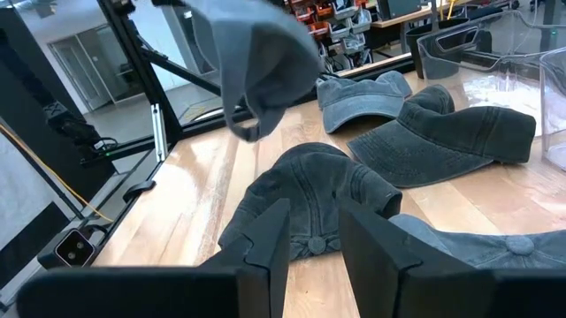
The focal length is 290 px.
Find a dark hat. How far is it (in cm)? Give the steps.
Position in the image: (313, 176)
Endpoints: (275, 163), (330, 251)
Apparent size = sqrt((330 - 275)**2 + (251 - 163)**2) = 104 px
Real size ~ 12.0 cm
Depth = focal length * real size / apparent size = 290 * 12.0 / 104 = 33.5 cm
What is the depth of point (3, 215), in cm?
185.1
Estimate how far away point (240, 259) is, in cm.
6.1
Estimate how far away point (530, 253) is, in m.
0.217
